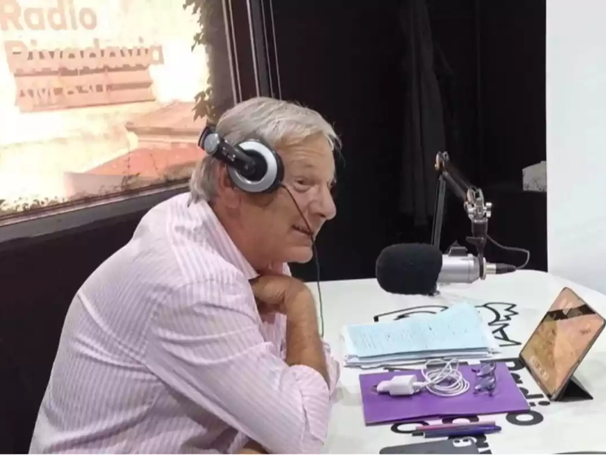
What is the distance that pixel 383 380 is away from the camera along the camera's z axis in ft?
4.41

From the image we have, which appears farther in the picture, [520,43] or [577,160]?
[520,43]

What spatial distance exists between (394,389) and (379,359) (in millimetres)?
189

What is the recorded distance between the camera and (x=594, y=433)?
111 centimetres

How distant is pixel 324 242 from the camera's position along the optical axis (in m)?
3.12

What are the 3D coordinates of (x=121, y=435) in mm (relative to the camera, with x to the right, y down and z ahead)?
(-271, 309, 1018)

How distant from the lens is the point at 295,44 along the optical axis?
9.39ft

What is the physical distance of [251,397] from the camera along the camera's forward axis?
969mm

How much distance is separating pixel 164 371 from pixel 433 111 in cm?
236

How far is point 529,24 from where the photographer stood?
327 centimetres

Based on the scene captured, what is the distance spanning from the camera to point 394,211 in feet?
11.1

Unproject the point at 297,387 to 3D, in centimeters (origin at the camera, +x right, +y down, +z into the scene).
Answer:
(-1, 24, 103)

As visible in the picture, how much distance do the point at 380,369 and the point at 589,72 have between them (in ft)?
3.28

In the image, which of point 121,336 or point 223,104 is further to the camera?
point 223,104

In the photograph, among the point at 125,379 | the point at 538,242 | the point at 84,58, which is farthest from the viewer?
the point at 538,242

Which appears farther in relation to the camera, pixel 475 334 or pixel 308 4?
pixel 308 4

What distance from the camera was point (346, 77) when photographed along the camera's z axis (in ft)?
10.1

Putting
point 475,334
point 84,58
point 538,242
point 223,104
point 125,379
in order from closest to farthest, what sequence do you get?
point 125,379, point 475,334, point 84,58, point 223,104, point 538,242

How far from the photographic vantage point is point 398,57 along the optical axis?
3234 millimetres

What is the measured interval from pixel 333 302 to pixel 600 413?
2.75 feet

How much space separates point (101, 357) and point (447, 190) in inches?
87.6

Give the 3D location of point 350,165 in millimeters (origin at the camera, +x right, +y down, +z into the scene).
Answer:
(219, -290, 3201)

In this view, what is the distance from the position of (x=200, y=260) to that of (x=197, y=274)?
0.11 ft
